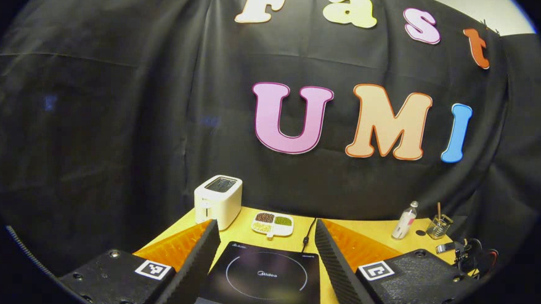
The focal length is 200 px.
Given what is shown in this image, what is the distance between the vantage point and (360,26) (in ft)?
1.977

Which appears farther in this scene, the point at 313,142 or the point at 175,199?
the point at 175,199

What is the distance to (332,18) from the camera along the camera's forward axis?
623mm

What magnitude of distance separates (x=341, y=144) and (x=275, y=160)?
278 mm

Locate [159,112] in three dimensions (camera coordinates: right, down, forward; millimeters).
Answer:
(-464, -180, 717)

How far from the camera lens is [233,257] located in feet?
1.555

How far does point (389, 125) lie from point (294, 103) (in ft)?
1.294

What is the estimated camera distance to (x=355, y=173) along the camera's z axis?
2.458 ft

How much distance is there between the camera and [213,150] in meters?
0.885

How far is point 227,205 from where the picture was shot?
0.641m

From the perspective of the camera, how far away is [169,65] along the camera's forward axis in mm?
685

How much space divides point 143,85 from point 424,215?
1.423 metres

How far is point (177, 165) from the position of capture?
0.858 meters

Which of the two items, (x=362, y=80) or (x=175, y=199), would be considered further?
(x=175, y=199)

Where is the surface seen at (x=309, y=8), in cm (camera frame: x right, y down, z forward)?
(17.4, -71.0, 63.3)

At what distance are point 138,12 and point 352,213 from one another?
129.9 cm

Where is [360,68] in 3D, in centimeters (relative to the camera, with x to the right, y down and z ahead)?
(35.6, -36.5, 64.6)

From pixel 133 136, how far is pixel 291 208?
749 mm

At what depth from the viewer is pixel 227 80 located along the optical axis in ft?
2.618

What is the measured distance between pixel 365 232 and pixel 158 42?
123.7 centimetres

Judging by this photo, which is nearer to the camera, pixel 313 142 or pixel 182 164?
pixel 313 142
